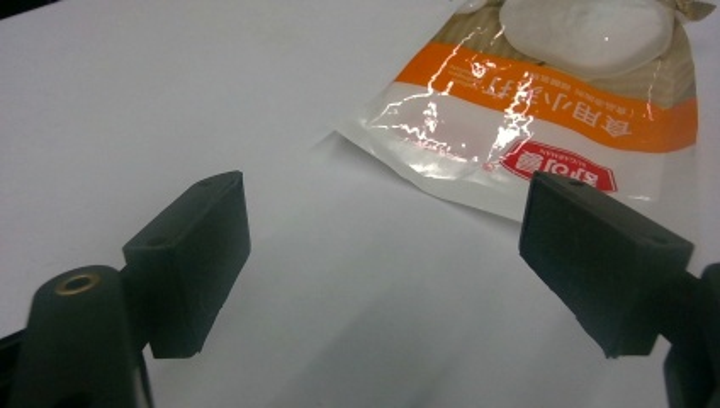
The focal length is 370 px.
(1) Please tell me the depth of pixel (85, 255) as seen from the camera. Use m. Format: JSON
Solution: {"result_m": 0.156}
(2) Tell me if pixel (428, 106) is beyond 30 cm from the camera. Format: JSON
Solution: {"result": false}
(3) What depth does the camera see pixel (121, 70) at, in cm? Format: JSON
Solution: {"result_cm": 25.1}
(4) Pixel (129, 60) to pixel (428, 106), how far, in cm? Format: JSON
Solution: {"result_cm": 21.4}
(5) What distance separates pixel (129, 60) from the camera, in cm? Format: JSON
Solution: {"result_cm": 25.9}
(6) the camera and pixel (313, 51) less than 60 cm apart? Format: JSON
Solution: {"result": true}
